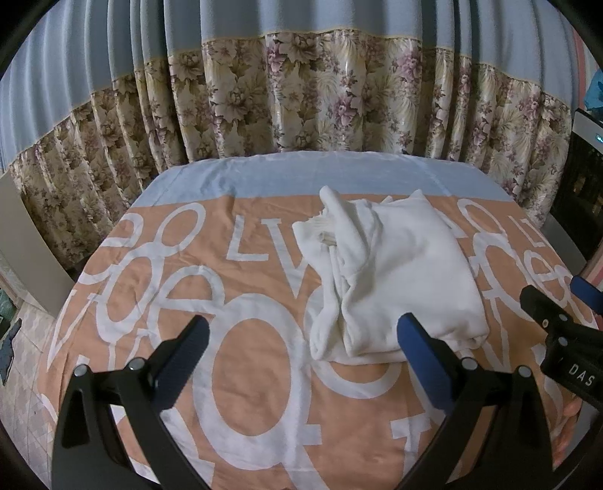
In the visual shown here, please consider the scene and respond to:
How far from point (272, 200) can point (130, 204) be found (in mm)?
926

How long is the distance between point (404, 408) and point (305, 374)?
0.342ft

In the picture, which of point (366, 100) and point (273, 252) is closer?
point (273, 252)

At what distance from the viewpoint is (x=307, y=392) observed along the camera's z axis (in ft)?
0.616

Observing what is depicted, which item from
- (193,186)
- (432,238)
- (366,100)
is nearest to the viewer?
(432,238)

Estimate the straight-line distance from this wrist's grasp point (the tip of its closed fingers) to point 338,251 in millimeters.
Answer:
127

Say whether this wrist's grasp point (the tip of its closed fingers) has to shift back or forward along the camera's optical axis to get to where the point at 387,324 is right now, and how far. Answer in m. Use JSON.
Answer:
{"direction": "forward", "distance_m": 0.068}

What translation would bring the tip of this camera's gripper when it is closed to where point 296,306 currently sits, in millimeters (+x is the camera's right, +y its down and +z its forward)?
(-5, 33, 133)

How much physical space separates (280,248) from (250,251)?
4.5 cm

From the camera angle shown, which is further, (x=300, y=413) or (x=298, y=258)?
(x=298, y=258)

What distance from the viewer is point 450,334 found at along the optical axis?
7.38 inches

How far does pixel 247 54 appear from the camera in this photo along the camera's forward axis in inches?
23.11

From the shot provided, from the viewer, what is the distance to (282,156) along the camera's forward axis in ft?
1.973

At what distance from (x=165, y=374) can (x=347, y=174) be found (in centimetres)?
51.9

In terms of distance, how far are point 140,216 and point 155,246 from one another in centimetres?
14.7

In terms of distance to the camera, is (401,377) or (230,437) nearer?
(230,437)

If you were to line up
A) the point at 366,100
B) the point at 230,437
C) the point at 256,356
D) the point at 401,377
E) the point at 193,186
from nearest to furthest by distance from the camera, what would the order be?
the point at 230,437 → the point at 401,377 → the point at 256,356 → the point at 193,186 → the point at 366,100

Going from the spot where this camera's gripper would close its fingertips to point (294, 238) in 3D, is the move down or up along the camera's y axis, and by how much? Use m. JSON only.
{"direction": "up", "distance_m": 0.049}

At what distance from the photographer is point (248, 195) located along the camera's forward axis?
458mm

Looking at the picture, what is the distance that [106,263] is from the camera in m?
0.315

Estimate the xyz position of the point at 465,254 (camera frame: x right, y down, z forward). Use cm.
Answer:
(26.6, 1.1, 30.9)

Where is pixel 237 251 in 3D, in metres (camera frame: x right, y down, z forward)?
(-0.094, 0.006, 0.335)

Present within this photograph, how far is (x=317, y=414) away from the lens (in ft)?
0.561

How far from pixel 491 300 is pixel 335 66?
0.748m

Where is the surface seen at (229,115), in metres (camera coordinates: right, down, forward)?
(-0.246, -0.448, 0.669)

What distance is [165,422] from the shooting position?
14.9 cm

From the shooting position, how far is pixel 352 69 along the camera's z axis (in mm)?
541
